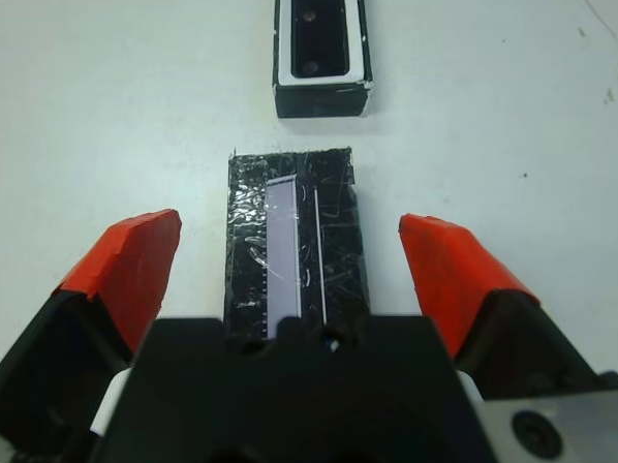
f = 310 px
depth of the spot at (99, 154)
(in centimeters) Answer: 17.5 cm
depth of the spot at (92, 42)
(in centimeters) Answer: 21.0 cm
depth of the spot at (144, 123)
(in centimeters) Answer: 18.2 cm
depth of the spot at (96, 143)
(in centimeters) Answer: 17.8 cm
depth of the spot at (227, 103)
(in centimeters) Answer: 18.3 cm
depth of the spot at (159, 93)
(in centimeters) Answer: 18.9 cm
